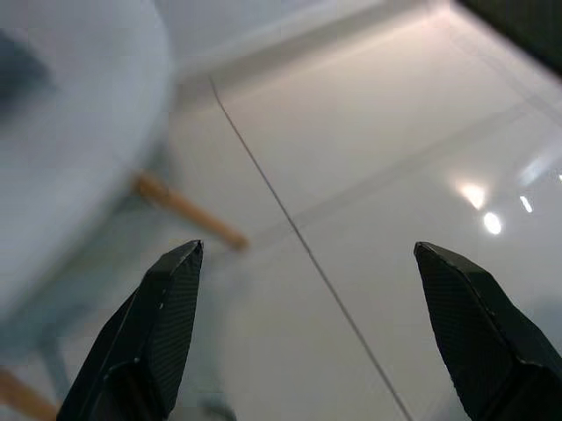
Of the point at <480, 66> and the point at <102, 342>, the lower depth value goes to the point at <102, 342>.
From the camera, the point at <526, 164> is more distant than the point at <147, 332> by 27.7 inches.
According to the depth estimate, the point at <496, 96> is 33.7 inches from the camera.
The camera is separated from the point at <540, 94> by 33.1 inches.
